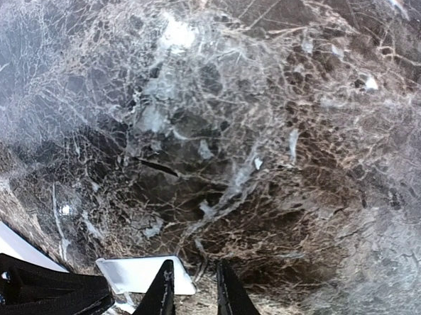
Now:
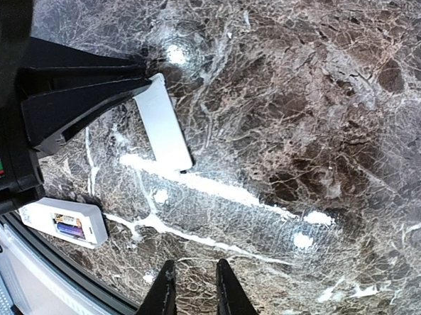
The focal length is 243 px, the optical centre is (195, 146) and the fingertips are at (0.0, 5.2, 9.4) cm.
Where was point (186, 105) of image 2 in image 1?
[175, 233]
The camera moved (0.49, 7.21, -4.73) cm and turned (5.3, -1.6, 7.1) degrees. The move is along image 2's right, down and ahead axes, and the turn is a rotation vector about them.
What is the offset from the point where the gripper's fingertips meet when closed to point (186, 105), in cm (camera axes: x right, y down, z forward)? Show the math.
Match in image 1: (175, 233)
Lens distortion: small
With the camera's turn undone = (175, 233) rotated by (-5.3, 1.6, -7.1) degrees = (194, 261)
Disparity in y = 261 - 105 = 156 px
Pixels from centre = 261 - 146 = 115 px
Depth = (focal length * move down - pixels from centre * move ahead) / disparity = (243 * 7.21 - 115 * (-4.73)) / 156 = (1752.03 - (-543.95)) / 156 = 2295.98 / 156 = 14.7 cm
Right of the camera = (x - centre x) * depth / focal length = (186 - 195) * 14.7 / 243 = -0.5 cm
Down from the camera = (y - centre y) * depth / focal length = (105 - 146) * 14.7 / 243 = -2.5 cm
Offset = (right, down, depth) - fingertips = (-0.5, -2.5, 14.7) - (0.0, 5.2, 9.4) = (-0.5, -7.7, 5.3) cm
Between the fingers? no
